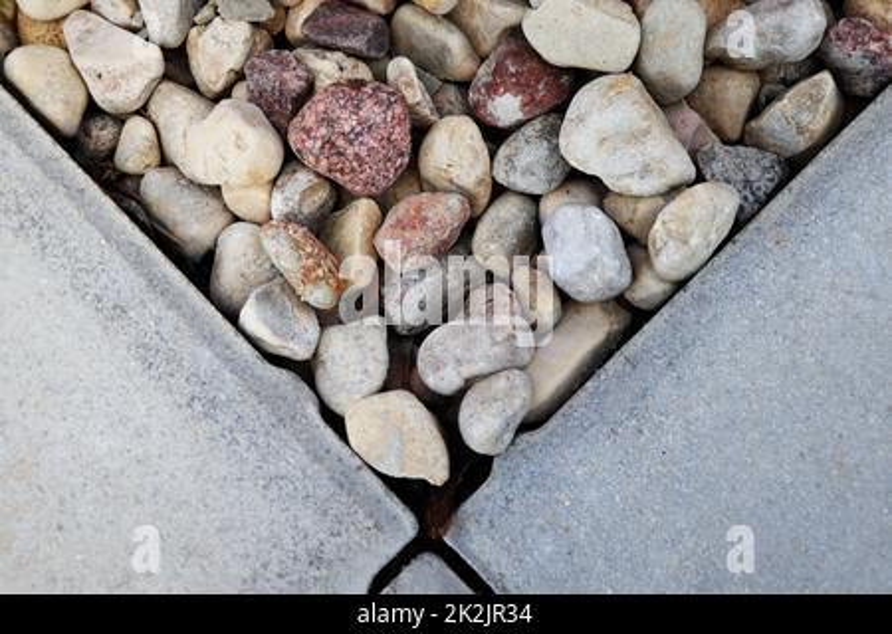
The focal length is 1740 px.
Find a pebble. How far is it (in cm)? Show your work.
Pixel: (613, 133)
Endpoints: (573, 98), (678, 185)
Apparent size = √((678 − 573)² + (185 − 98)²) = 136 px
Real size ≈ 5.3 cm
Distance = focal length × real size ÷ apparent size = 1740 × 5.3 ÷ 136 = 67.8 cm
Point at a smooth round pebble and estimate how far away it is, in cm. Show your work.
Pixel: (692, 228)
Endpoints: (657, 274), (728, 185)
Apparent size = √((728 − 657)² + (274 − 185)²) = 114 px
Real size ≈ 4.4 cm
Distance = focal length × real size ÷ apparent size = 1740 × 4.4 ÷ 114 = 67.2 cm
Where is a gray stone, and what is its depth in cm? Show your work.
Pixel: (585, 252)
Endpoints: (559, 207), (611, 296)
Apparent size = √((611 − 559)² + (296 − 207)²) = 103 px
Real size ≈ 4.0 cm
Distance = focal length × real size ÷ apparent size = 1740 × 4.0 ÷ 103 = 67.6 cm
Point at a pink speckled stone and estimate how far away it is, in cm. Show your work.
Pixel: (355, 135)
Endpoints: (294, 117), (411, 151)
Apparent size = √((411 − 294)² + (151 − 117)²) = 122 px
Real size ≈ 4.8 cm
Distance = focal length × real size ÷ apparent size = 1740 × 4.8 ÷ 122 = 68.5 cm
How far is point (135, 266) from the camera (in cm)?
68.5
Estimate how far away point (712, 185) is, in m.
0.667
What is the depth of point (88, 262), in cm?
68.7
